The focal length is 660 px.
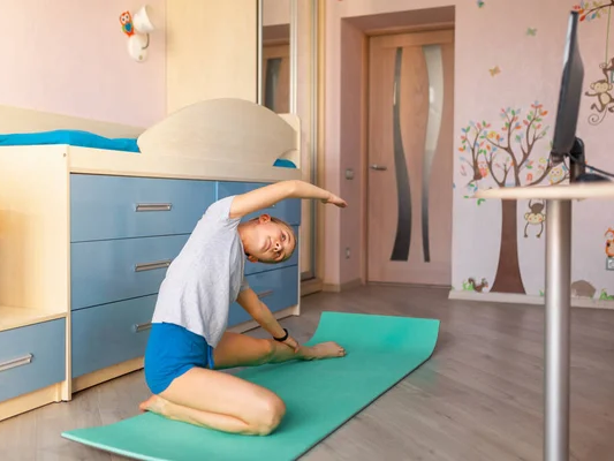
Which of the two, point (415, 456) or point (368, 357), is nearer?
point (415, 456)

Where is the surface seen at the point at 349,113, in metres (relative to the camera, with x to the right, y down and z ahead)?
(0.30, -0.82, 4.62)

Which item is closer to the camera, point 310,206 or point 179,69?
point 179,69

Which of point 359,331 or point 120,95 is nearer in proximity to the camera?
point 359,331

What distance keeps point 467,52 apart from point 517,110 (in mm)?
489

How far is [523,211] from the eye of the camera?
4006mm

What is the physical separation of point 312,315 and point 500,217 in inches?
55.1

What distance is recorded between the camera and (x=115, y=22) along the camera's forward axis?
11.1 ft

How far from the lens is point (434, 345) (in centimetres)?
268

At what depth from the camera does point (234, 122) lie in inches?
113

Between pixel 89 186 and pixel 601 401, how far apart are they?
5.71 feet

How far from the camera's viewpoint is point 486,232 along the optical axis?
411 centimetres

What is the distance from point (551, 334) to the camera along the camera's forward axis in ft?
3.92

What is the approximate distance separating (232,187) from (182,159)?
1.15 feet

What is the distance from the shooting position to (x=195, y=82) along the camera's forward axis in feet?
12.3

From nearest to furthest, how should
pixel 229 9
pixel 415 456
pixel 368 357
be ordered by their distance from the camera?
1. pixel 415 456
2. pixel 368 357
3. pixel 229 9

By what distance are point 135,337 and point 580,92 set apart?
1696 millimetres

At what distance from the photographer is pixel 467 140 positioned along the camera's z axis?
4136mm

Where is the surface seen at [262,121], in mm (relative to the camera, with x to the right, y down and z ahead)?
(-213, -516, 3123)

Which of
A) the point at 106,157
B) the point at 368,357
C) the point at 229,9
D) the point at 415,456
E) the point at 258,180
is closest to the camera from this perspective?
the point at 415,456

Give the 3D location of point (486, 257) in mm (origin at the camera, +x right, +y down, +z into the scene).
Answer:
(1130, 170, 4118)

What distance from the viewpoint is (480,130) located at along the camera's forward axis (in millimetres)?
4096

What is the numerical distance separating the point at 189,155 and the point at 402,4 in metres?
2.35
